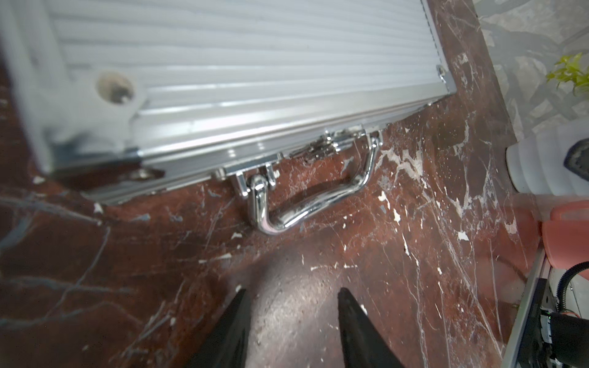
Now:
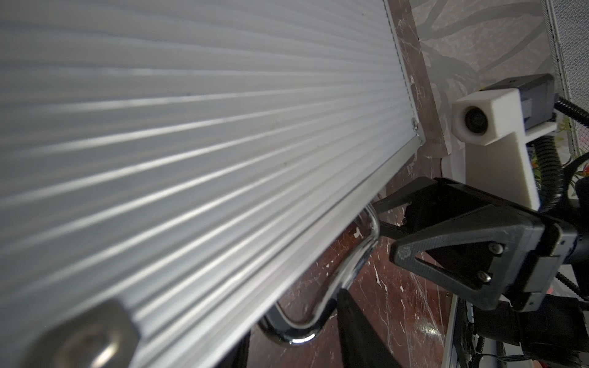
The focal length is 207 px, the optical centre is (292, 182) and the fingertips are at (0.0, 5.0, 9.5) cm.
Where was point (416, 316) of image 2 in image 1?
[459, 306]
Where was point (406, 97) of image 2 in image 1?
[433, 44]
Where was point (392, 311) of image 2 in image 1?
[425, 289]
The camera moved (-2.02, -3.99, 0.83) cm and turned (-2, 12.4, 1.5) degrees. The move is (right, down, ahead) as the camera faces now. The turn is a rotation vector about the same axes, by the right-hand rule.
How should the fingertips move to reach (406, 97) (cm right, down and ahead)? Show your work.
In image 1: (433, 44)
Lens distortion: small
Without the rotation = (433, 44) rotated by (2, -12.4, -1.5) degrees = (374, 47)
Parallax in y = 47 - 97 = -50 px
Pixels from centre = 47 - 182 = -135 px
Depth = (focal length × move down - pixels from centre × move ahead) / parallax = (207 × (-3.99) - (-135) × 0.83) / (-50) = (-825.93 - (-112.05)) / (-50) = -713.88 / (-50) = 14.3 cm
Right of the camera ≈ 7.9 cm
Down from the camera ≈ -5.5 cm
Offset = (right, down, depth) - fingertips = (7.9, -5.5, 14.3) - (0.0, 5.0, 9.5) = (7.9, -10.5, 4.8) cm
Is that point where the fingertips would close? no
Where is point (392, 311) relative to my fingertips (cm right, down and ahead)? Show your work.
In image 1: (425, 289)
Lens distortion: small
Without the rotation = (425, 289) rotated by (2, -12.4, -1.5) degrees = (369, 267)
Parallax in y = 267 - 311 = -44 px
Pixels from centre = 267 - 182 = 85 px
Depth = (focal length × move down - pixels from centre × move ahead) / parallax = (207 × (-3.99) - 85 × 0.83) / (-44) = (-825.93 - 70.55) / (-44) = -896.48 / (-44) = 20.4 cm
Right of the camera ≈ 9.9 cm
Down from the camera ≈ 11.9 cm
Offset = (right, down, depth) - fingertips = (9.9, 11.9, 20.4) - (0.0, 5.0, 9.5) = (9.9, 6.9, 10.9) cm
Is that point where the fingertips would close? no
